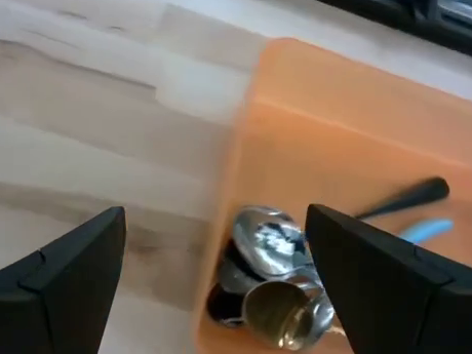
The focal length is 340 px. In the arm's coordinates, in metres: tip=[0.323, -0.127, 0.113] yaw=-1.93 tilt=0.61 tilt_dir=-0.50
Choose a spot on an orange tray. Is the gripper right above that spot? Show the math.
Orange tray: pixel (358, 128)
Where the gripper would land: (190, 237)
Gap right in the image ≈ 0.136 m
Gap up in the image ≈ 0.086 m
Image right, in the arm's axes = (cos(yaw), sin(yaw)) = (cos(-1.93), sin(-1.93)) = (-0.352, -0.936)
Image up, in the arm's axes = (-sin(yaw), cos(yaw)) = (0.936, -0.352)
Move = gap right × image right + gap up × image up = 0.136 × (-0.352, -0.936) + 0.086 × (0.936, -0.352) = (0.033, -0.158) m
Target = tip + move = (0.323, -0.127) + (0.033, -0.158) = (0.356, -0.285) m
Length of the move = √(0.033² + (-0.158)²) = 0.161 m
Lined up (within 0.02 m)? 0.161 ≥ 0.02, so no
